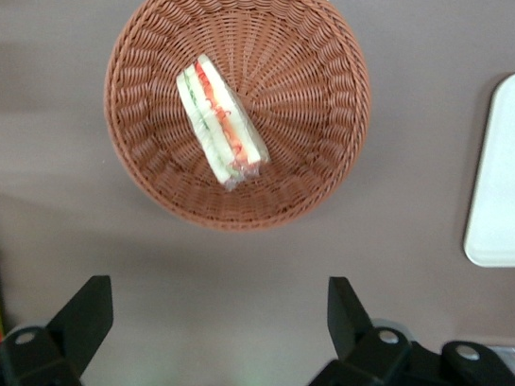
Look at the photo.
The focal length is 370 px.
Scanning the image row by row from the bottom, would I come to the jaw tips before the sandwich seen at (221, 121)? Yes.
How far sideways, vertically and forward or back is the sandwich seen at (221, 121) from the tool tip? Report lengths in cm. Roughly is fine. That's 2 cm left, 6 cm up and 22 cm forward.
